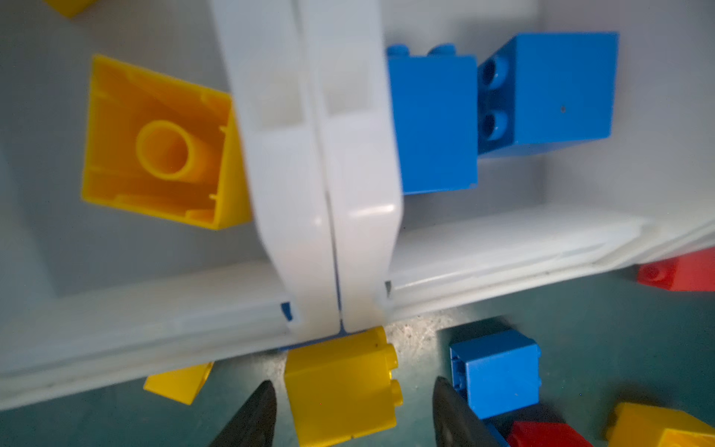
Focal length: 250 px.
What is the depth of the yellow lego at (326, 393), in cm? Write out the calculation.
Physical size: about 3.8 cm
Opposite edges: (290, 403), (392, 377)
Apparent size = sqrt((392 - 290)^2 + (403 - 377)^2) = 105 px
Distance = focal length * physical size / apparent size = 250 * 3.8 / 105 = 9.0 cm
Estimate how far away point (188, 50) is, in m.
0.097
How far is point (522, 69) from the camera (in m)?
0.081
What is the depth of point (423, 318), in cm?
12.9
